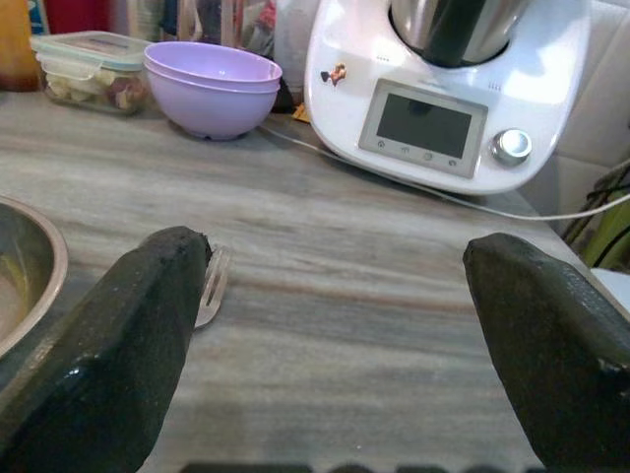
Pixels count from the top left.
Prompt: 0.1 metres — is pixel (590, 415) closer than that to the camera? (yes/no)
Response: Yes

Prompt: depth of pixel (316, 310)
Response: About 235 millimetres from the camera.

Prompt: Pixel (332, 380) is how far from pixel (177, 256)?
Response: About 138 millimetres.

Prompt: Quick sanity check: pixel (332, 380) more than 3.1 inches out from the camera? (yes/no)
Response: Yes

